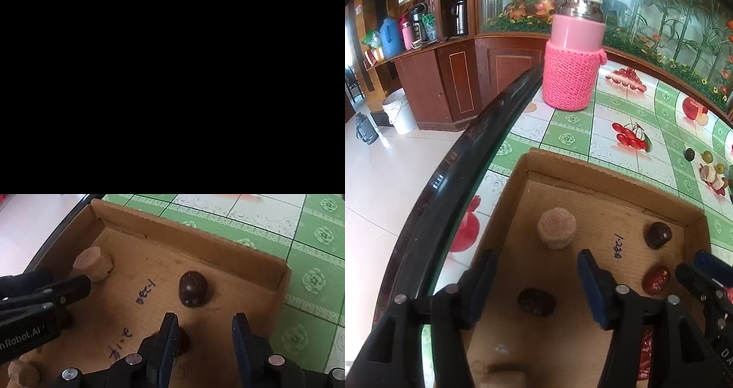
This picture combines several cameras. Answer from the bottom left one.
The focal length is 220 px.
<question>would the dark round fruit at column 193, row 290 be more than 1.2 cm across
A: Yes B: No</question>
<answer>A</answer>
<question>Tell me which of the pale round cake at column 93, row 259 and the shallow cardboard tray at column 240, row 254 sits nearer to the lens.
A: the shallow cardboard tray B: the pale round cake</question>
<answer>A</answer>
<question>Length of the straight line joining the dark round fruit at column 193, row 290 and the shallow cardboard tray at column 240, row 254?
A: 2 cm B: 4 cm C: 7 cm</question>
<answer>B</answer>
<question>Where along the depth axis is the dark round fruit at column 193, row 290, counting from the camera?
A: 21 cm B: 15 cm</question>
<answer>B</answer>
